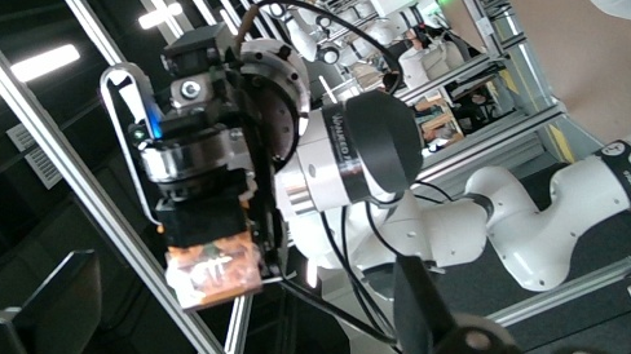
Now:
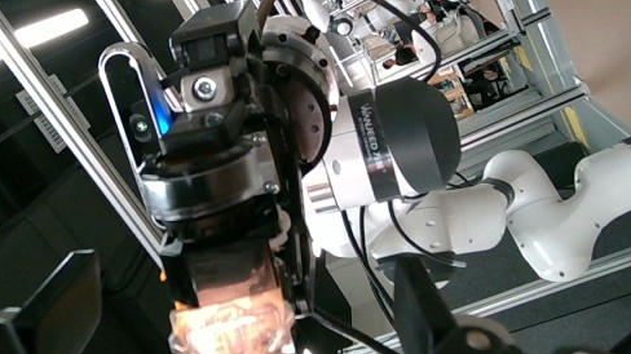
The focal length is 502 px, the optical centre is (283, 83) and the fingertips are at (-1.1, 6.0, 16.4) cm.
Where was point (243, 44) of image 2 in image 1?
[220, 56]
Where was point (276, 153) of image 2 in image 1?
[251, 146]
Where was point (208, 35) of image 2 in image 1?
[192, 49]
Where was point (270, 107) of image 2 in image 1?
[244, 107]
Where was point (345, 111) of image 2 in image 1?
[319, 121]
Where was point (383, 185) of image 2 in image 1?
[355, 186]
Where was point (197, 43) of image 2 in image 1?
[183, 56]
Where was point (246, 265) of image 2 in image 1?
[221, 217]
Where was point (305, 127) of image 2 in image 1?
[277, 128]
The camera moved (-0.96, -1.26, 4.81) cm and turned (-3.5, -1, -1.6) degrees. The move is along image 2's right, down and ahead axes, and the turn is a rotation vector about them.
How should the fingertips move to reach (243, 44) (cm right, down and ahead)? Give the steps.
Match in image 1: (220, 56)
Lens distortion: small
With the camera's turn undone = (220, 56) rotated by (3.5, 1, 1.6) degrees = (230, 24)
Parallax in y = 24 - 44 = -20 px
Pixels from centre = 24 - 83 = -59 px
Depth = (focal length * move down - pixels from centre * move ahead) / parallax = (502 * (-1.26) - (-59) * 4.81) / (-20) = (-632.52 - (-283.79)) / (-20) = -348.73 / (-20) = 17.4 cm
Right of the camera = (x - centre x) * depth / focal length = (243 - 283) * 17.4 / 502 = -1.4 cm
Down from the camera = (y - centre y) * depth / focal length = (44 - 83) * 17.4 / 502 = -1.4 cm
From the fingertips = (right, down, depth) - fingertips = (-1.4, -1.4, 17.4) - (-1.1, 6.0, 16.4) = (-0.3, -7.4, 1.0) cm
Between the fingers? no
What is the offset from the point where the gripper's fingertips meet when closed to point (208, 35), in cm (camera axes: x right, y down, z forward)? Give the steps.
Match in image 1: (192, 49)
Lens distortion: small
With the camera's turn undone = (192, 49) rotated by (3.5, 1, 1.6) degrees = (202, 16)
Parallax in y = 16 - 35 = -19 px
Pixels from centre = 16 - 83 = -67 px
Depth = (focal length * move down - pixels from centre * move ahead) / parallax = (502 * (-1.26) - (-67) * 4.81) / (-19) = (-632.52 - (-322.27)) / (-19) = -310.25 / (-19) = 16.3 cm
Right of the camera = (x - centre x) * depth / focal length = (208 - 283) * 16.3 / 502 = -2.4 cm
Down from the camera = (y - centre y) * depth / focal length = (35 - 83) * 16.3 / 502 = -1.6 cm
From the fingertips = (right, down, depth) - fingertips = (-2.4, -1.6, 16.3) - (-1.1, 6.0, 16.4) = (-1.3, -7.6, -0.1) cm
Between the fingers? no
